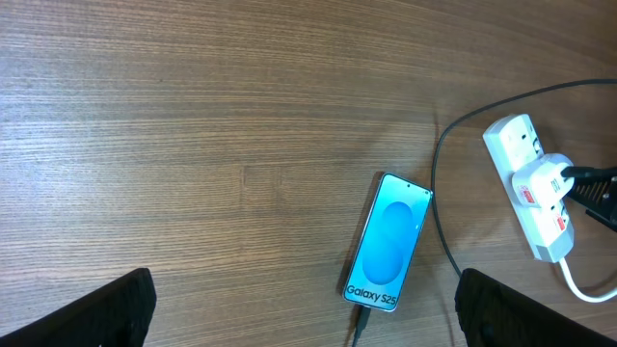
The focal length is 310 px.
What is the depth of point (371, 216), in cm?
34.1
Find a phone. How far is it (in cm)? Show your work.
Pixel: (395, 220)
Endpoints: (367, 306), (408, 181)
Apparent span = sqrt((408 - 367)**2 + (306 - 181)**2) = 132 px
Real span ~ 14.5 cm
Distance from the camera = focal length * real span / apparent span = 310 * 14.5 / 132 = 34.1 cm
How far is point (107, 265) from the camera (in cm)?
27.0
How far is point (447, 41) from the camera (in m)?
0.37
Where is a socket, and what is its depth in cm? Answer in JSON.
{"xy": [511, 136], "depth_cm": 37.4}
